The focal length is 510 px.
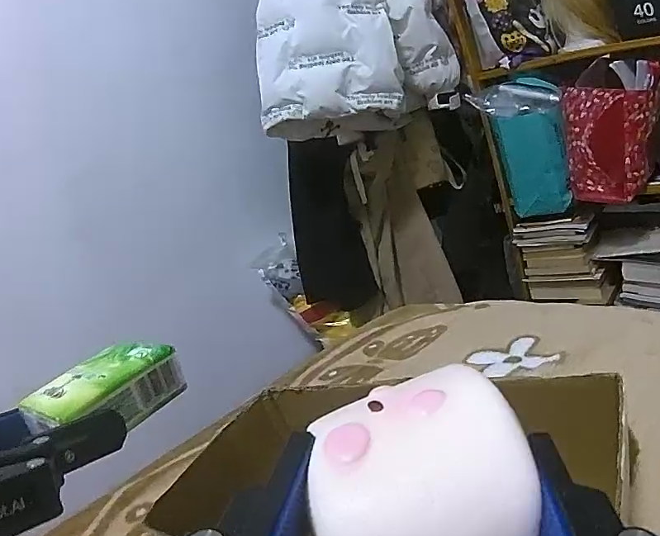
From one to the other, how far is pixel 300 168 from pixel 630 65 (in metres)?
0.812

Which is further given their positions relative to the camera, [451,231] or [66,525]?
[451,231]

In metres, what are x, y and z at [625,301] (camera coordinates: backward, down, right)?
(-1.064, 0.069, 0.697)

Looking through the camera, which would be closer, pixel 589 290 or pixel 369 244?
pixel 589 290

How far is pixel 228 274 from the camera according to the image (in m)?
1.392

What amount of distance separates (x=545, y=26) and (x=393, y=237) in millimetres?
659

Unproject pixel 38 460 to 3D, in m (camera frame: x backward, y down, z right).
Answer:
(-0.152, 0.064, -0.108)

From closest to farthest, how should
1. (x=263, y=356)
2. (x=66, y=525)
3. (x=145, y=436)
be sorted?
(x=66, y=525), (x=145, y=436), (x=263, y=356)

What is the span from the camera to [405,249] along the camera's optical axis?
1307 millimetres

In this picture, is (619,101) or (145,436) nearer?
(619,101)

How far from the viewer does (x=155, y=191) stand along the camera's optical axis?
1281 millimetres

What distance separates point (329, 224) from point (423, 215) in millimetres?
237

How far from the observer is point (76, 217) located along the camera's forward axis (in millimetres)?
1162

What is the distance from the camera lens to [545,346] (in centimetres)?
49.9

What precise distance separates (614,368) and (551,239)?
77.5 cm

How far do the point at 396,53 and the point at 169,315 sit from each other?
84.5cm

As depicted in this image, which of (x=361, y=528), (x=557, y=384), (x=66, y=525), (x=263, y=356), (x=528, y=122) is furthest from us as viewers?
(x=263, y=356)

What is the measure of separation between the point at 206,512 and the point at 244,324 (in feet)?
3.750

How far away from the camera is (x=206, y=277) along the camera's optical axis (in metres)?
1.360

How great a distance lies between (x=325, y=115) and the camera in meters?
1.003

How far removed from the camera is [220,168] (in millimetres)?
1377

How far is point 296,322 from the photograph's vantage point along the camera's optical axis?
59.68 inches

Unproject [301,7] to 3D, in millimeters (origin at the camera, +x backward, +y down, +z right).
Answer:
(-989, -553, -81)
